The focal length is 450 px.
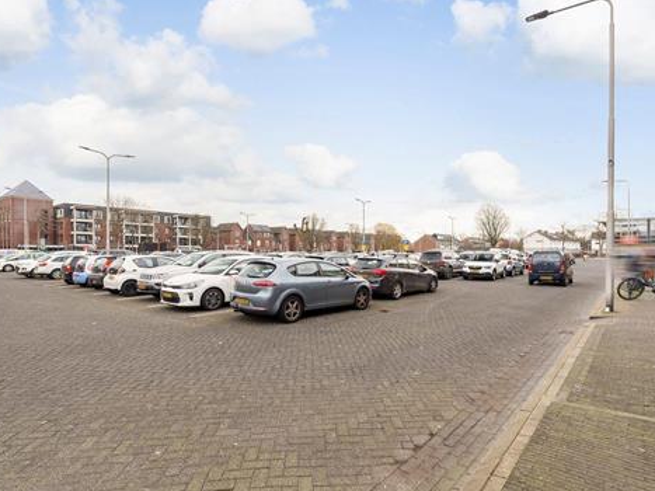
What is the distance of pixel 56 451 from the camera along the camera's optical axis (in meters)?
3.92

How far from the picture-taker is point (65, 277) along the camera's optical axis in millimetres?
21525

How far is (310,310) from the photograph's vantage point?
37.2 ft

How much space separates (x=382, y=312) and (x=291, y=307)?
2707 mm

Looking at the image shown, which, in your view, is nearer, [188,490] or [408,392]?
[188,490]

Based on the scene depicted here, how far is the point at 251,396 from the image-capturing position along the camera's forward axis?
516cm

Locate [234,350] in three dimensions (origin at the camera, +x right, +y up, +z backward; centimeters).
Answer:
(-152, -174, -756)

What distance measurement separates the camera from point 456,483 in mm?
3282

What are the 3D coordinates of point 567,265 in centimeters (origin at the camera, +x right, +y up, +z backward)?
(1100, -95, -2000)

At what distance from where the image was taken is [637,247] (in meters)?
15.6

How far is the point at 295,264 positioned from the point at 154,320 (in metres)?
3.50

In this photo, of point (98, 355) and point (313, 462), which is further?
point (98, 355)

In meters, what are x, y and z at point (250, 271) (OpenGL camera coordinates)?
(-1.79, -0.62, -10.74)

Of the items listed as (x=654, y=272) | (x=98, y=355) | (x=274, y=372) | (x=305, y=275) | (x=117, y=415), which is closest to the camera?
(x=117, y=415)

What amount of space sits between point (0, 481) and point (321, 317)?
779 cm

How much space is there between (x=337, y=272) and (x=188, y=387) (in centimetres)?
666

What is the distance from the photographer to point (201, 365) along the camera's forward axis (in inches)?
259

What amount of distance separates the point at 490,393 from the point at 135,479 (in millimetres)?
3794

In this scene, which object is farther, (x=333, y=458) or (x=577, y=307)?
(x=577, y=307)

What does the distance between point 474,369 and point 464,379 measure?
527 mm

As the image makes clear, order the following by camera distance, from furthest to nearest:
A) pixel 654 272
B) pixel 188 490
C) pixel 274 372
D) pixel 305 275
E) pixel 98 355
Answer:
pixel 654 272, pixel 305 275, pixel 98 355, pixel 274 372, pixel 188 490

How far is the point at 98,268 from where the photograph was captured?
1898 centimetres

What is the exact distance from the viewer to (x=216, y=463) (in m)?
3.60
